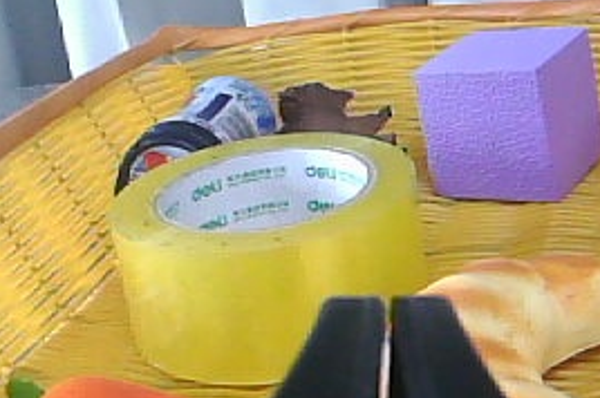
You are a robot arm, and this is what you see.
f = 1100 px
<question>How far should the jaws open to grab the purple cube?</question>
<answer>Maybe 80 mm.</answer>
<question>Length of the straight line joining the croissant near (538,311) and the purple cube near (513,124)?</question>
<answer>147 mm</answer>
<question>What depth does the camera see the small can at?</question>
<answer>It's about 508 mm away.</answer>
